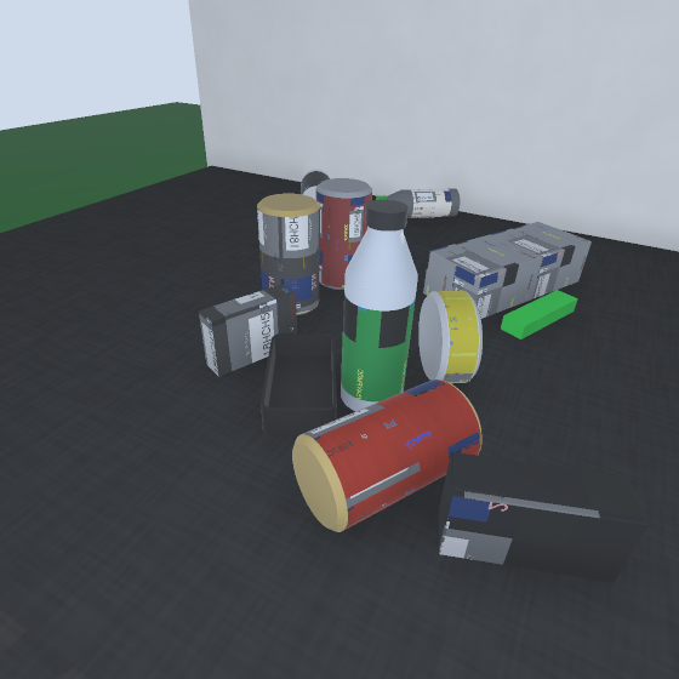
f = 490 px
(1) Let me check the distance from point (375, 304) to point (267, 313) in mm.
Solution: 138
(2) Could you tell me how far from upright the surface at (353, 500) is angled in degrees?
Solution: 21
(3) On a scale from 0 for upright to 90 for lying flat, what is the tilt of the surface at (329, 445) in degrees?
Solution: 86
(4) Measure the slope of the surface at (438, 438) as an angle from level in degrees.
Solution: 49
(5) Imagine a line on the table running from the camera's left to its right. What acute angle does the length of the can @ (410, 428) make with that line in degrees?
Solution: 33
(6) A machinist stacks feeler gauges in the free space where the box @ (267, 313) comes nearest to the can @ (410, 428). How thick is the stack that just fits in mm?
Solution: 147
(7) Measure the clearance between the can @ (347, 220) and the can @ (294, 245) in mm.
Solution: 23
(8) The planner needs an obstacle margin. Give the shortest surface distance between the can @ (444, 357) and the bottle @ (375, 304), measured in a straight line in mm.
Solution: 27
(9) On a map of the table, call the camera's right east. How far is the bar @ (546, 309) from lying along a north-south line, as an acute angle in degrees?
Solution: 51
